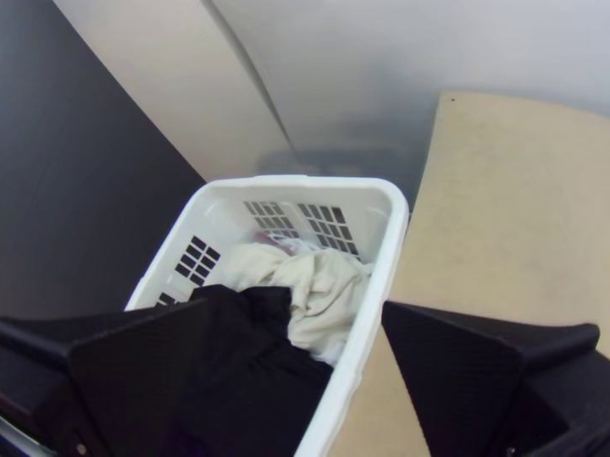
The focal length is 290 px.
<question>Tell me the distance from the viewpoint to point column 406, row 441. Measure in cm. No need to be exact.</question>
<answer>19 cm</answer>
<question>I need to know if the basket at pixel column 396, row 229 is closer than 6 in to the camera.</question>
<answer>no</answer>
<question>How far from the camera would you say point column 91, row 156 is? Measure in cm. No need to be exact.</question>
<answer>73 cm</answer>
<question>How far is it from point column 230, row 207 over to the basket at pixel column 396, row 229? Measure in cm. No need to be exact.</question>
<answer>35 cm</answer>
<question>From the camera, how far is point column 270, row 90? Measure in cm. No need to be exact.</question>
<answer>62 cm</answer>
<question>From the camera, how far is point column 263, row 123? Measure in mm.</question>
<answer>735 mm</answer>
